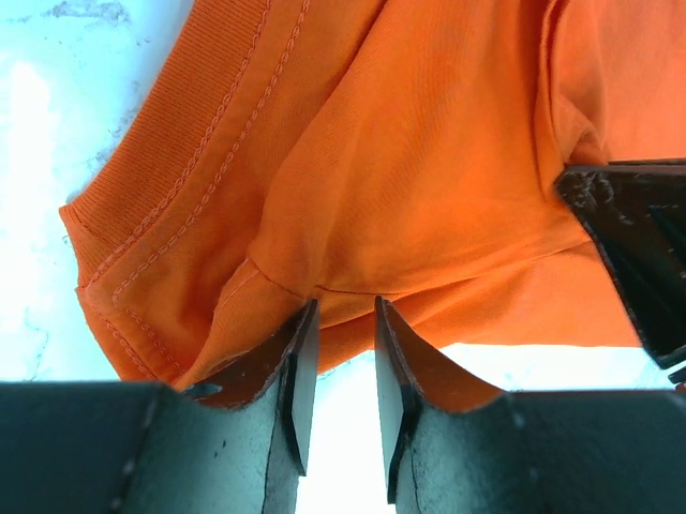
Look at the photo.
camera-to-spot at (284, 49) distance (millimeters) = 118
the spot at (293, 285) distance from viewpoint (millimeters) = 136
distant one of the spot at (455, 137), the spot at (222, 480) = spot at (455, 137)
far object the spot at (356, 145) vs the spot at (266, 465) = spot at (356, 145)
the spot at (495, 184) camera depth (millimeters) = 169
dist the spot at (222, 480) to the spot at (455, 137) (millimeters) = 133
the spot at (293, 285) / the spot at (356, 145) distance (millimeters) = 50
